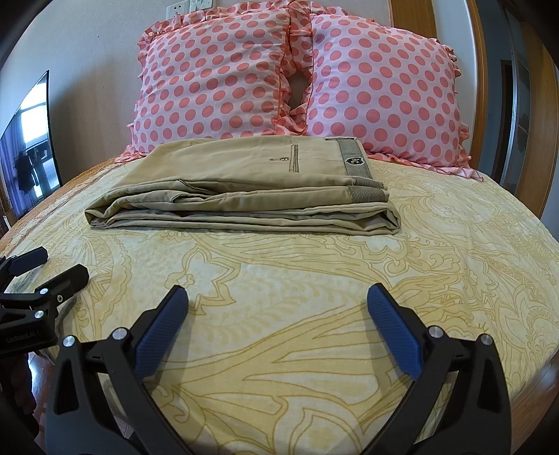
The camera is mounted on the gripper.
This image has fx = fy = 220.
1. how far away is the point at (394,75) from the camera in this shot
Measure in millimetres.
Close to 303 mm.
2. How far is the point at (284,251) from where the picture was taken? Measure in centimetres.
Depth: 14.7 cm.
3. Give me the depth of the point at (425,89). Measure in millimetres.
The point at (425,89) sits about 298 mm away.
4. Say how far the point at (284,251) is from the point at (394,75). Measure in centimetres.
Looks like 42.8 cm.
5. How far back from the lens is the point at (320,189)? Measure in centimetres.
17.1 cm, roughly.
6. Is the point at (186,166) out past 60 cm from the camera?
no
